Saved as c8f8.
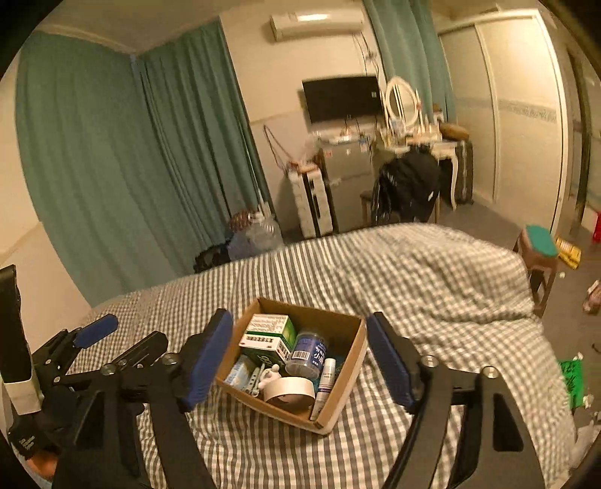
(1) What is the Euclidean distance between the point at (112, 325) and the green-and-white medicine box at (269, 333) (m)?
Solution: 0.262
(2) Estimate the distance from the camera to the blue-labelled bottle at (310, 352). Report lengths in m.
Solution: 0.369
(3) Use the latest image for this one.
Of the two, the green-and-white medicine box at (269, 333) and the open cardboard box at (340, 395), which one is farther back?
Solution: green-and-white medicine box
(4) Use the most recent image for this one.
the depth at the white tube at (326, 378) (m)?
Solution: 0.348
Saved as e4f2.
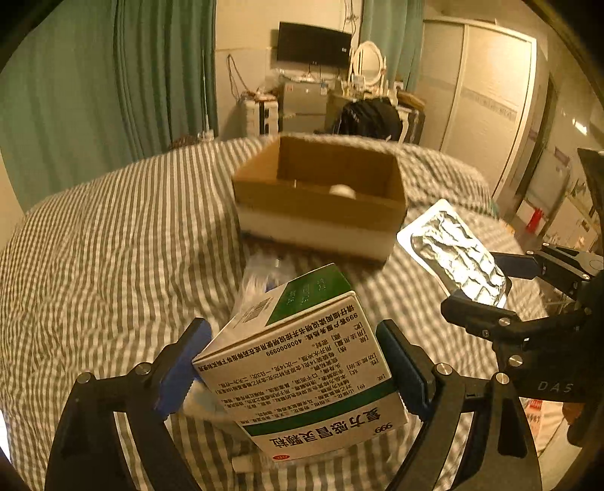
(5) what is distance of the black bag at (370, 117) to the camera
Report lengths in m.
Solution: 1.147
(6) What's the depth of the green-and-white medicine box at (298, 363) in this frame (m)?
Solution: 0.079
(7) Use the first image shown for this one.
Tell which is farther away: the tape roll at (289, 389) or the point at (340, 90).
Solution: point at (340, 90)
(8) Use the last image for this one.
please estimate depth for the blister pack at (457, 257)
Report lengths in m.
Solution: 0.325
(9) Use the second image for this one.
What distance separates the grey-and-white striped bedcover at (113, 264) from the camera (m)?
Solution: 0.340
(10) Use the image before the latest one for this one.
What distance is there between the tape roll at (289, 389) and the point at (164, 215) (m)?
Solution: 1.998
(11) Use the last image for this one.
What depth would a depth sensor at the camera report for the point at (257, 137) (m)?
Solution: 0.621
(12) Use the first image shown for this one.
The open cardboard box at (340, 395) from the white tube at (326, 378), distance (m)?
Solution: 0.068
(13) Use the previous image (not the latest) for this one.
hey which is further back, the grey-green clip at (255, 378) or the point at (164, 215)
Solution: point at (164, 215)
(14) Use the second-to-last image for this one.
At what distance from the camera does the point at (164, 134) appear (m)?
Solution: 1.816
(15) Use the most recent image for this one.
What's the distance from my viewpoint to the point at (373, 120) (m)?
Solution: 1.147
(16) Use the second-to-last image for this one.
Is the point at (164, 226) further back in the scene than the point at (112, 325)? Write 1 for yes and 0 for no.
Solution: 1
